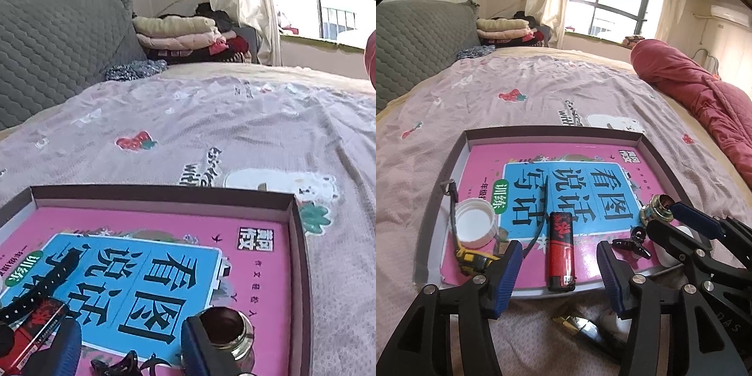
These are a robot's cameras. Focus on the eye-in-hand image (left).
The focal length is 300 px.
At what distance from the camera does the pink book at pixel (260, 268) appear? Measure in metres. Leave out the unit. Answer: 0.217
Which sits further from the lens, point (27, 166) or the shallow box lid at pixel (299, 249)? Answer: point (27, 166)
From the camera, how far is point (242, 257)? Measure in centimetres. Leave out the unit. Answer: 23.1
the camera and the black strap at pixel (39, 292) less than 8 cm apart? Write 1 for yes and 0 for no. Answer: 0
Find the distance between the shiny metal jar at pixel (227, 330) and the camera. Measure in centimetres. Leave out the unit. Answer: 13.1
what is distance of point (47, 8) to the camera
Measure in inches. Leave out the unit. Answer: 38.7
